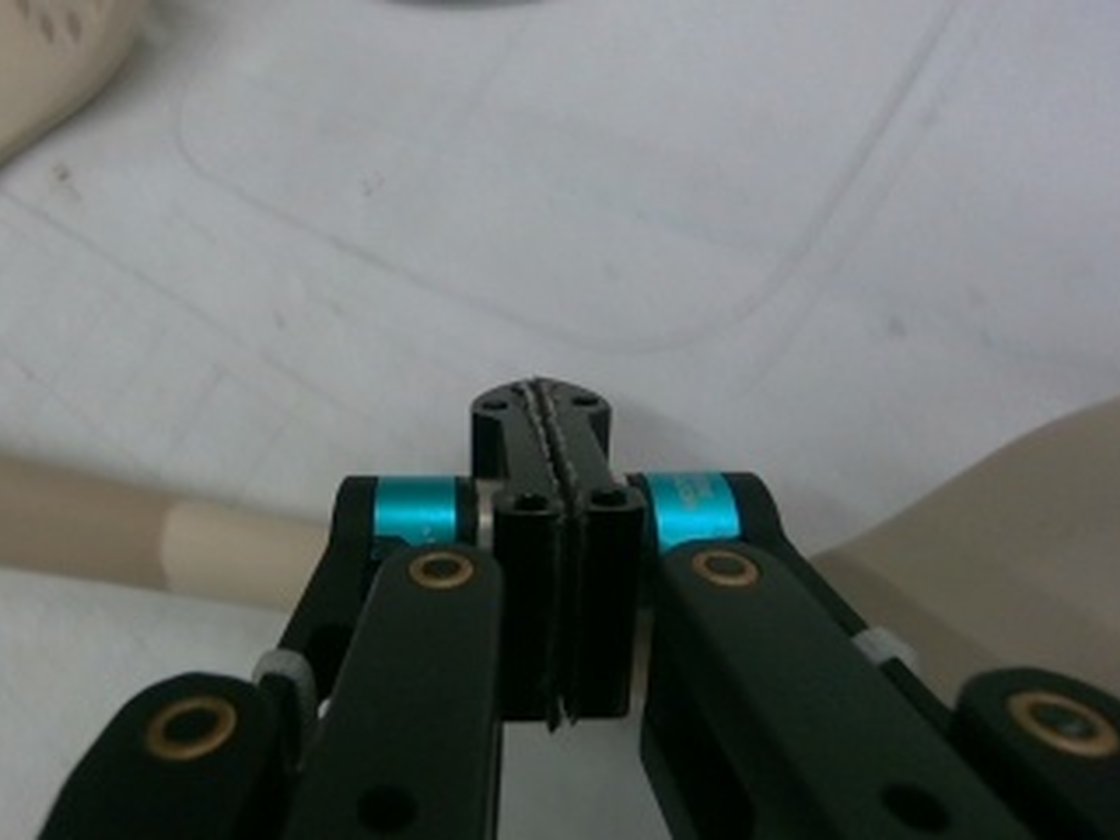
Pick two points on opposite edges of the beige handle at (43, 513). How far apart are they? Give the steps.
True size: about 1.9 cm
Endpoints: (32, 568), (54, 466)
Size in pixels = sqrt((54 - 32)^2 + (568 - 466)^2) = 104 px
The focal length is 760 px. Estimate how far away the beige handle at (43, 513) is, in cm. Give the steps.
Distance = focal length * true size / size in pixels = 760 * 1.9 / 104 = 13.9 cm
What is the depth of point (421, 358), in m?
0.127
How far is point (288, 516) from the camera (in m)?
0.126
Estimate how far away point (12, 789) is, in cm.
13.1
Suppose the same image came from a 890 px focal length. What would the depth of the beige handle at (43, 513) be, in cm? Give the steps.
Distance = focal length * true size / size in pixels = 890 * 1.9 / 104 = 16.3 cm
